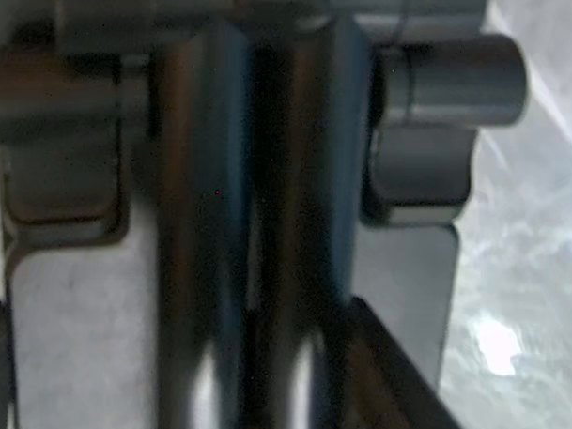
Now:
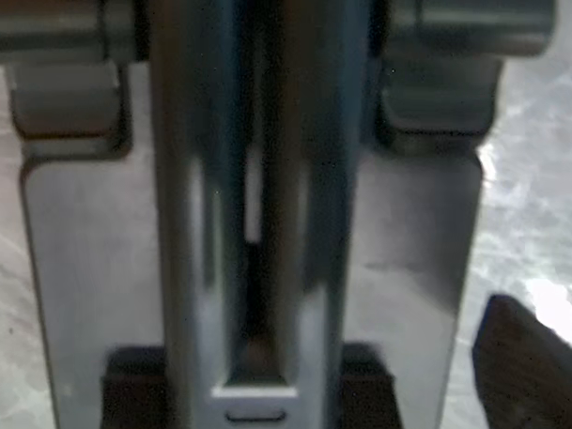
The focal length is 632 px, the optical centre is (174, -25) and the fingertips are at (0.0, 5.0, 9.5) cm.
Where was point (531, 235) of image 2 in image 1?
[489, 352]
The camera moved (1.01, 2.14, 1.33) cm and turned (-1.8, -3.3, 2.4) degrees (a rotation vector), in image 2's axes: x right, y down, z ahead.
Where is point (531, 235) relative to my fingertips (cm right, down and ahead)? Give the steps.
Same point in image 1: (489, 352)
Lens distortion: small, but non-square pixels can throw off triangulation
Depth ~ 11.3 cm
Right of the camera ~ 6.4 cm
Down from the camera ~ 4.4 cm
From the fingertips = (right, down, depth) - fingertips = (6.4, 4.4, 11.3) - (0.0, 5.0, 9.5) = (6.4, -0.6, 1.8) cm
Between the fingers? no
